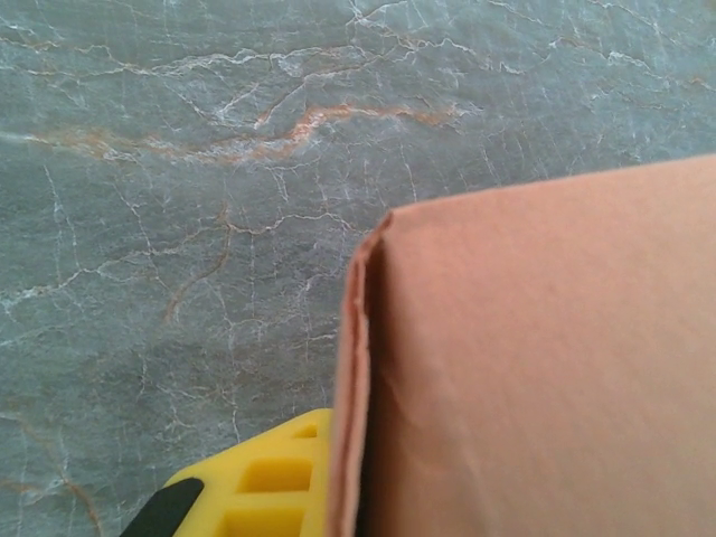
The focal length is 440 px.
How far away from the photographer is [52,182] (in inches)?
5.31

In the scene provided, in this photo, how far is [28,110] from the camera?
0.449 feet

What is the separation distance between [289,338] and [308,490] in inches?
3.47

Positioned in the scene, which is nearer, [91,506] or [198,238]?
[91,506]

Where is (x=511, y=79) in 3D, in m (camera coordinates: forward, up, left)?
(0.229, 0.099, -0.083)

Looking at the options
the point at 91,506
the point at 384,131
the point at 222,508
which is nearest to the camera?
the point at 222,508

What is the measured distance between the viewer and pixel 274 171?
165 millimetres

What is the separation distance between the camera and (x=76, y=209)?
13.6 cm

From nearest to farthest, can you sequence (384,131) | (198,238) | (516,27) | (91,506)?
(91,506)
(198,238)
(384,131)
(516,27)

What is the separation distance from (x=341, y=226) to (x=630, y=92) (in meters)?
0.222

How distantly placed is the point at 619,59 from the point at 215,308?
0.286m

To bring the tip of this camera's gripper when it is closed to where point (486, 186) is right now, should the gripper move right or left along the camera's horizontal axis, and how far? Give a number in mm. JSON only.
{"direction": "right", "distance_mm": 61}

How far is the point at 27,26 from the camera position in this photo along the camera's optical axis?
0.467 ft

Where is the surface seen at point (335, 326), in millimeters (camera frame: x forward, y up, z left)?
(160, -21, 6)

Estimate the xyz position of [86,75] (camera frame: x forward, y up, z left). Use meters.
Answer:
(0.146, 0.065, 0.089)

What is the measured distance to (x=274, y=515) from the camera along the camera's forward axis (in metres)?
0.057

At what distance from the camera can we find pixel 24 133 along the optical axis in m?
0.135

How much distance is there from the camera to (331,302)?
6.38 inches

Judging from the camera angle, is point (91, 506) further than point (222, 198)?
No

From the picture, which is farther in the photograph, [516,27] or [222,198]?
[516,27]

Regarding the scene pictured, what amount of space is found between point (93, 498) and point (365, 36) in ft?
0.657

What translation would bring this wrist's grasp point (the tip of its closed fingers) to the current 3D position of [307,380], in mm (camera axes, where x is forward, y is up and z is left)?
(58, -4, 17)

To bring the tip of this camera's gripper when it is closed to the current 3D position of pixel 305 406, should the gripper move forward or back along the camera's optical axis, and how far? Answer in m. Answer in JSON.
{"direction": "forward", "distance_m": 0.056}

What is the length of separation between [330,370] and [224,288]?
0.154ft

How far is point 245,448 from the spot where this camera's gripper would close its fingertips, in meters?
0.028

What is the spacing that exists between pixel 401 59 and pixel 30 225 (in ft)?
0.530

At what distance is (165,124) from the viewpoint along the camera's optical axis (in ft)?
0.500
